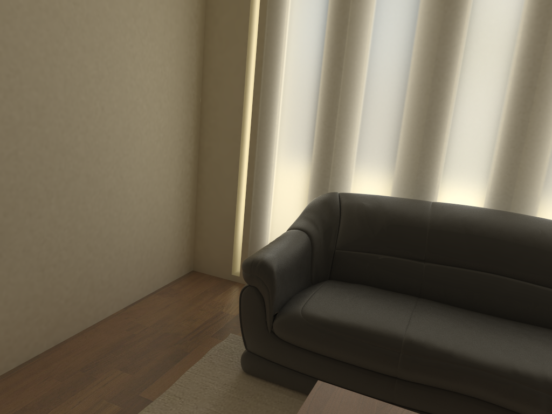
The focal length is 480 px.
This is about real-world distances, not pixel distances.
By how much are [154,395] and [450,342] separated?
139cm

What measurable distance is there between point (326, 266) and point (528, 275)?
41.5 inches

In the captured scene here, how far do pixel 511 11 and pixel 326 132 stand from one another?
1.23 meters

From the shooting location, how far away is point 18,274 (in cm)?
231

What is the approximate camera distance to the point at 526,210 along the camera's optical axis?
2.74m

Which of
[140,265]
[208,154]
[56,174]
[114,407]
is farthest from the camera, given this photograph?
[208,154]

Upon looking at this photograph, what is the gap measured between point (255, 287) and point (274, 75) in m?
1.53

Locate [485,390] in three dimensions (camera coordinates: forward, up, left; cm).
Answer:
(197, -76, -87)

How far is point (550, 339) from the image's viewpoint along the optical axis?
7.15ft

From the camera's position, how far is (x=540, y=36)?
2.55 metres

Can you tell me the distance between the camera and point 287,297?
2.48 metres

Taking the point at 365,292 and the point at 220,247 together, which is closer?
the point at 365,292

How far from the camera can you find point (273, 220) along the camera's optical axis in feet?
11.2

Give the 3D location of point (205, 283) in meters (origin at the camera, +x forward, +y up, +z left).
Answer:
(3.59, -0.57, 0.53)

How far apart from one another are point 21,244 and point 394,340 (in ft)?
5.94

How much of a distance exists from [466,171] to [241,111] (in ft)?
5.05

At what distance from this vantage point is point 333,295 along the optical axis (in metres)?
2.47

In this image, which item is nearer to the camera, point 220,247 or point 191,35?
point 191,35

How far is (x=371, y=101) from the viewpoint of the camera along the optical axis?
297 cm

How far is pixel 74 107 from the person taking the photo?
8.02ft

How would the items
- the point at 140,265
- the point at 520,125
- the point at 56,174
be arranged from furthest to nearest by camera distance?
the point at 140,265 > the point at 520,125 > the point at 56,174

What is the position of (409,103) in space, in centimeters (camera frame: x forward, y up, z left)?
(289, 63, -81)
